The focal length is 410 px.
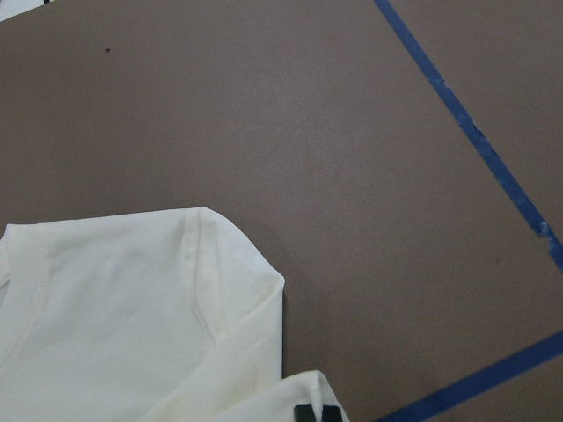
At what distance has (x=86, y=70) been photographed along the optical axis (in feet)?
1.064

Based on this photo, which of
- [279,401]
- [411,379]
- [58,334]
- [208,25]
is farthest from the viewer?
[208,25]

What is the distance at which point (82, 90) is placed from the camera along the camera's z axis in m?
0.317

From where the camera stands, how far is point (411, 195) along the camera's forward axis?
262 millimetres

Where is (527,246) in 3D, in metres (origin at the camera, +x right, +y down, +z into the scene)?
(0.147, 0.022, 0.243)

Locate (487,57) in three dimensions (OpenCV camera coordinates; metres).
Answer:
(0.149, -0.110, 0.294)

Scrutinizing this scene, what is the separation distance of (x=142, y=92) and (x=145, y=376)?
0.203 m

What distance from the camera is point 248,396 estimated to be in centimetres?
20.8

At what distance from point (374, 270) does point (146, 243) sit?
0.147 meters

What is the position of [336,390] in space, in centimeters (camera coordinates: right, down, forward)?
(3.0, 10.0, 22.5)

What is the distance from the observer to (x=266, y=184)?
275mm

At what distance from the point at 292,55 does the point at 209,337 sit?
21.2cm

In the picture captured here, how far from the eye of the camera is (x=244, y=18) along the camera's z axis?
329 millimetres

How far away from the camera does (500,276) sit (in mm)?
239

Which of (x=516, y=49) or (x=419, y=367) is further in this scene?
(x=516, y=49)

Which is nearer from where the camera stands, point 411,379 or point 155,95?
point 411,379

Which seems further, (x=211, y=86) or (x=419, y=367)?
(x=211, y=86)

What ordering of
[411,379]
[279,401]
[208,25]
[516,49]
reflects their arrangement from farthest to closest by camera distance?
1. [208,25]
2. [516,49]
3. [411,379]
4. [279,401]

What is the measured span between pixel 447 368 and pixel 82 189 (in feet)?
0.855

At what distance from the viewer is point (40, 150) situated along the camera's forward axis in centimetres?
30.1

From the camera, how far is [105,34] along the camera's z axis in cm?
33.6

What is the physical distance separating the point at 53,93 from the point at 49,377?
0.211 meters

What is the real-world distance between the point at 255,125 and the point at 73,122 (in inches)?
5.50
